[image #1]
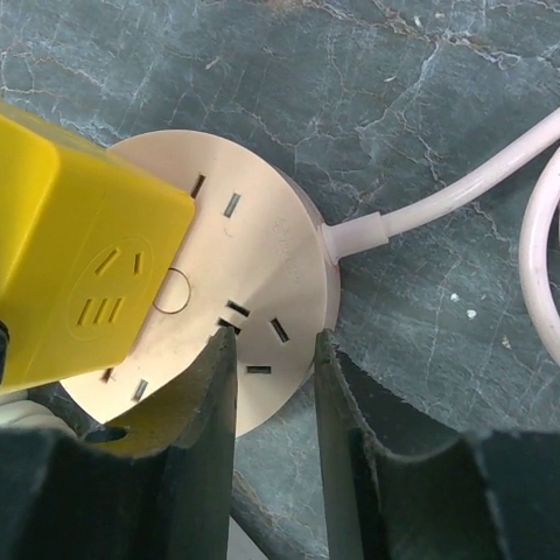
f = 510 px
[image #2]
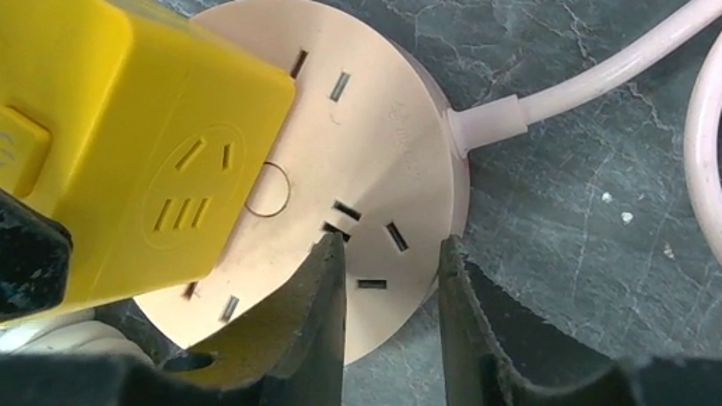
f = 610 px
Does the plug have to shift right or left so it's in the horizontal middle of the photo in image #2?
right

